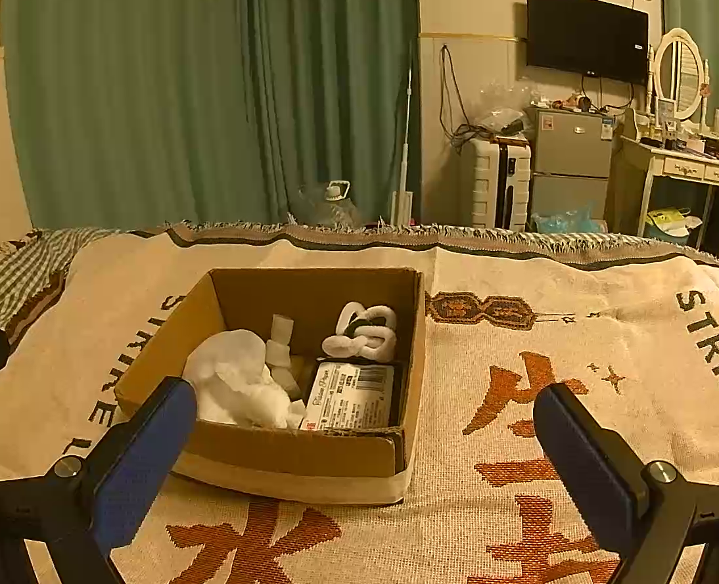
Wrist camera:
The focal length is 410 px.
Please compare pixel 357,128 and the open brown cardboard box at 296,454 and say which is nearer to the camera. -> The open brown cardboard box at 296,454
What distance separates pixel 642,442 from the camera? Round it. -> About 29 cm
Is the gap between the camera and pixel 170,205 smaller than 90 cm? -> No
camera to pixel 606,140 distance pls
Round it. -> About 151 cm
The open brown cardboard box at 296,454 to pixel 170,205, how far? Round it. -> About 143 cm
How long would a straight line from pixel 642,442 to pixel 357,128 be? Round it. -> About 207 cm
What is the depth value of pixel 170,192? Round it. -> About 140 cm
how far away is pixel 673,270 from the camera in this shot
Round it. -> About 48 cm
